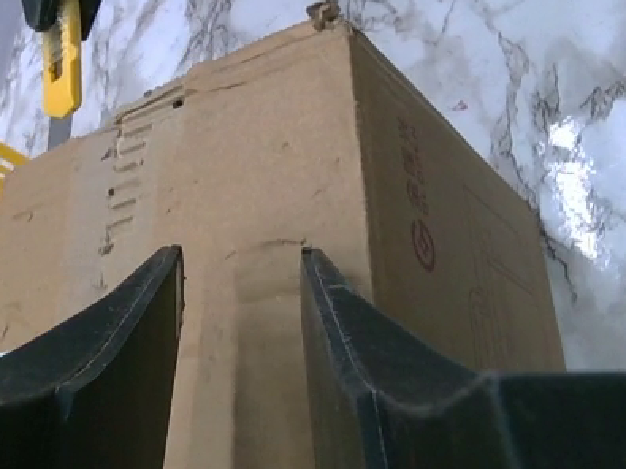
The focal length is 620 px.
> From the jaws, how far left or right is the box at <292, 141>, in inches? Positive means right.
0.5
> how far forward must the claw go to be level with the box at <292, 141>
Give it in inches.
1.5
